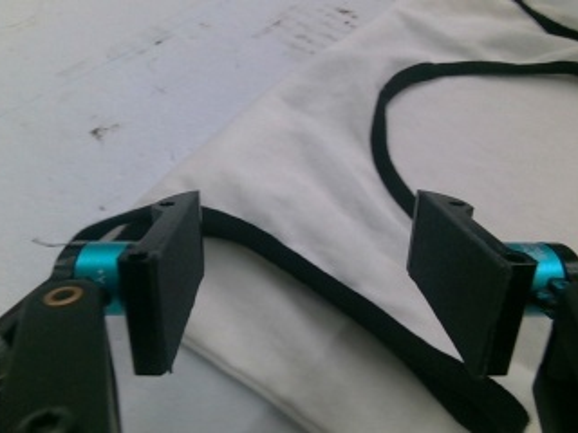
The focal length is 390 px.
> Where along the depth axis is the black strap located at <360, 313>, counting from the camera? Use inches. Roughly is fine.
6 inches.
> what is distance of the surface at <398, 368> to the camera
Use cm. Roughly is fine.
14 centimeters.
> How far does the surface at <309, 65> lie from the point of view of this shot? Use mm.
227 millimeters.
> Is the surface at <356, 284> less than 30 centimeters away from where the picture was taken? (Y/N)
Y.
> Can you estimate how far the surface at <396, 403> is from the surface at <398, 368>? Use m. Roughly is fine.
0.01 meters.
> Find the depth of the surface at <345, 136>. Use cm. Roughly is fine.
20 centimeters.
